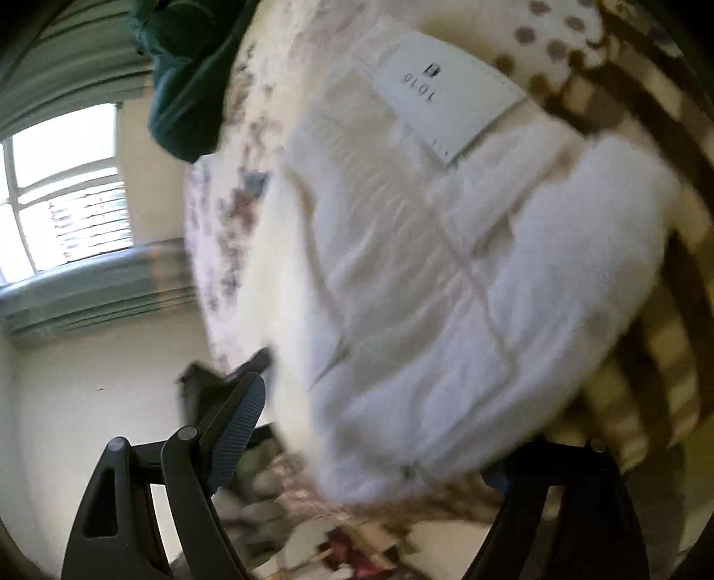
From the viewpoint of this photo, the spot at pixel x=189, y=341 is 7.0 feet away.
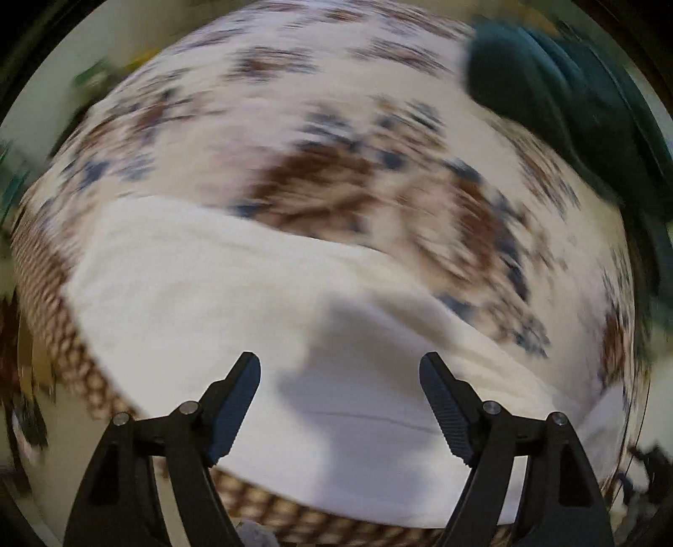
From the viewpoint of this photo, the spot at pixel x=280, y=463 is 0.6 feet away.
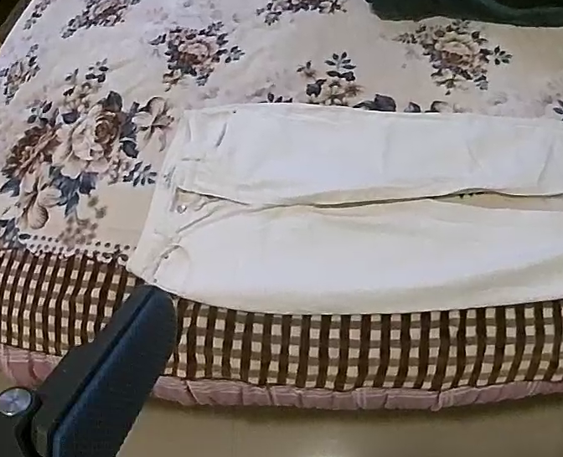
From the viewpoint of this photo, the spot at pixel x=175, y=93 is 3.4 feet away.
